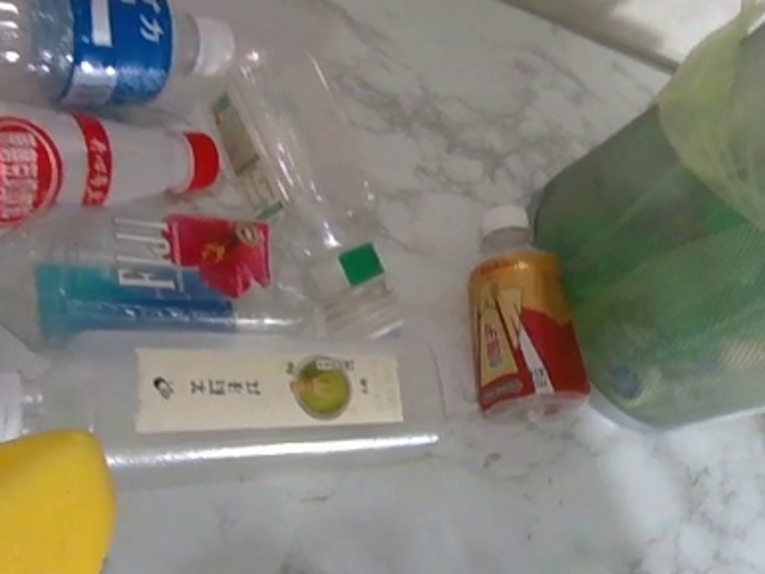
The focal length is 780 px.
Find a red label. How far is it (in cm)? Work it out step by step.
Position in the image: (14, 171)
Edge pixels: (15, 118), (15, 223)
Apparent size = 223 - 118 = 105 px
Physical size ≈ 4.2 cm
Distance from the camera = focal length * physical size / apparent size = 780 * 4.2 / 105 = 31.2 cm
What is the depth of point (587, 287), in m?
0.494
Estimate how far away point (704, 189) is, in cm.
42.3
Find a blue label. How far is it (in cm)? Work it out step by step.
Position in the image: (124, 28)
Edge pixels: (74, 36), (173, 33)
Apparent size = sqrt((173 - 74)^2 + (36 - 33)^2) = 99 px
Physical size ≈ 4.4 cm
Distance from the camera = focal length * physical size / apparent size = 780 * 4.4 / 99 = 34.7 cm
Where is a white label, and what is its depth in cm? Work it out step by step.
Position in the image: (195, 390)
Edge pixels: (269, 354), (269, 428)
Apparent size = 428 - 354 = 74 px
Physical size ≈ 3.1 cm
Distance from the camera = focal length * physical size / apparent size = 780 * 3.1 / 74 = 32.7 cm
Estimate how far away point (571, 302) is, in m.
0.504
